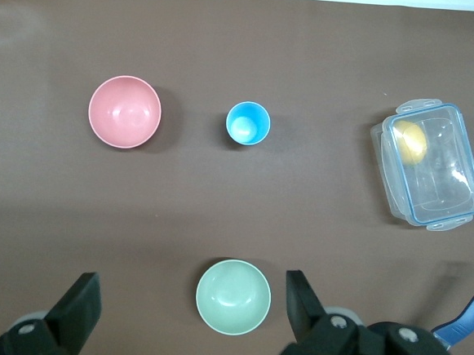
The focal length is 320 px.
**Question:** the green bowl, width
**Answer:** 5.4 in

**Question:** Report the depth value at the green bowl.
**Answer:** 24.2 in

